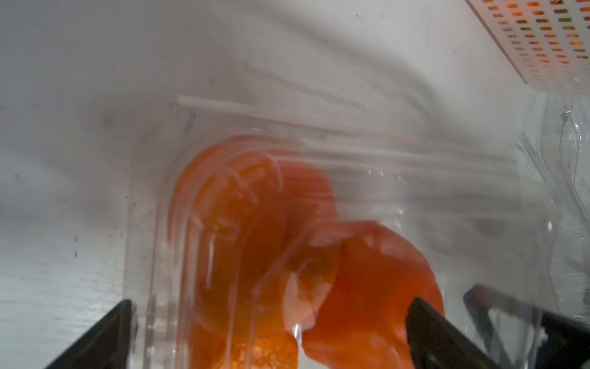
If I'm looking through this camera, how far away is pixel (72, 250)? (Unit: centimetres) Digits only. 11.4
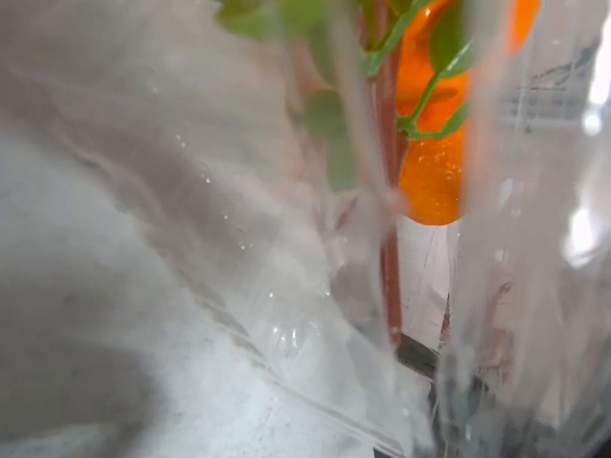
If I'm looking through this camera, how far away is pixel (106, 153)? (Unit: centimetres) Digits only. 8.0
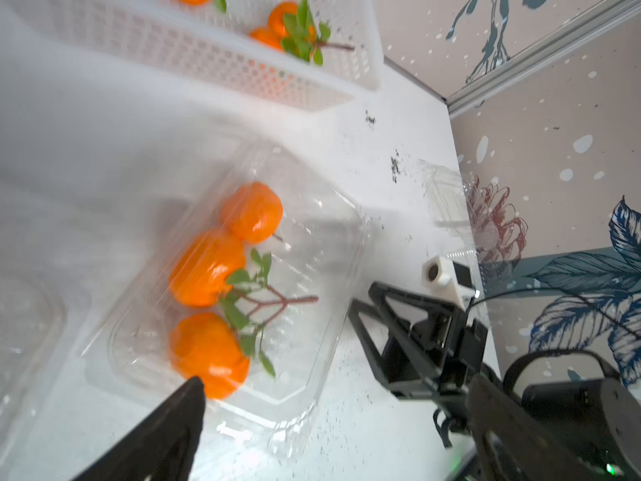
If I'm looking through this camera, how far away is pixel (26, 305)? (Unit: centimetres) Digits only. 19.3
